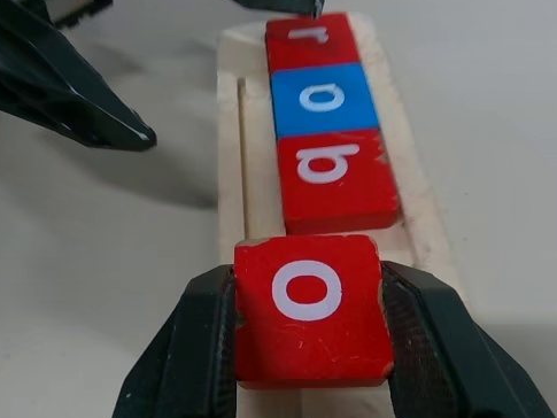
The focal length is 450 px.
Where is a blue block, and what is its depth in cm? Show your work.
Position in the image: (322, 111)
Endpoints: (274, 105), (370, 94)
Size in the image = √((370 - 274)² + (105 - 94)²) = 97 px
Physical size ≈ 3.0 cm
Depth = focal length · physical size / size in the image = 450 · 3.0 / 97 = 13.9 cm
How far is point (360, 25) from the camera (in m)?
0.17
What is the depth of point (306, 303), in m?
0.09
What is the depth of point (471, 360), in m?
0.06
